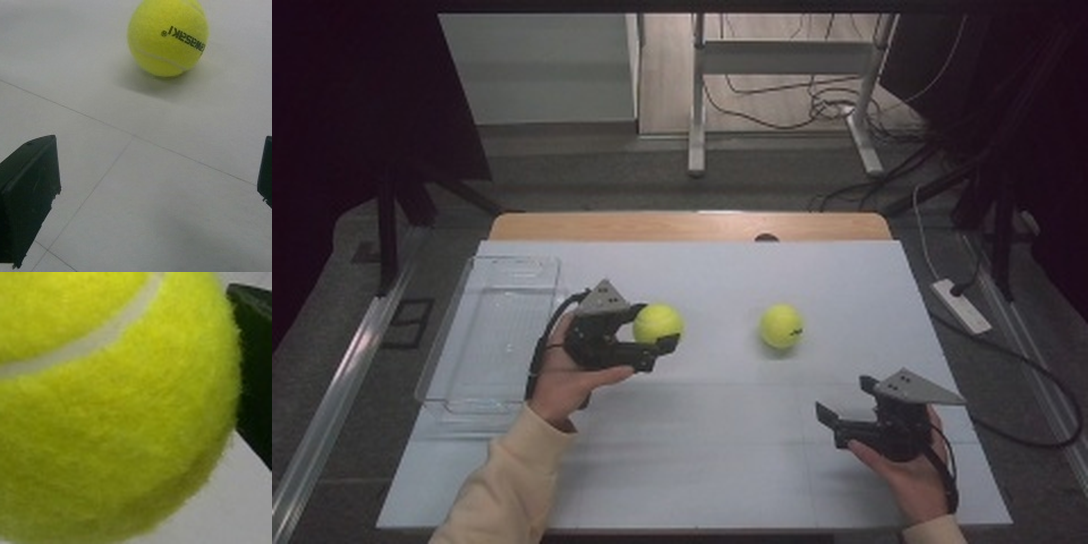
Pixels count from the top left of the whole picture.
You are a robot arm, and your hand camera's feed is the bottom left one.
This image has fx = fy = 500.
[request] Quick one: depth of the fuzzy yellow-green tennis ball at column 60, row 366 (centimetres)? Answer in JSON.
[reply] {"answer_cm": 7.5}
[request] Quick one: depth of the spot at column 122, row 508 (centimetres)? Answer in JSON.
[reply] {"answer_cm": 8.7}
[request] Quick one: depth of the spot at column 23, row 350 (centimetres)? Answer in JSON.
[reply] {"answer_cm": 7.5}
[request] Quick one: depth of the spot at column 101, row 364 (centimetres)? Answer in JSON.
[reply] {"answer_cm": 7.7}
[request] Quick one: depth of the spot at column 188, row 472 (centimetres)? Answer in JSON.
[reply] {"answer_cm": 9.1}
[request] Quick one: depth of the spot at column 76, row 284 (centimetres)? Answer in JSON.
[reply] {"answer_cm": 7.7}
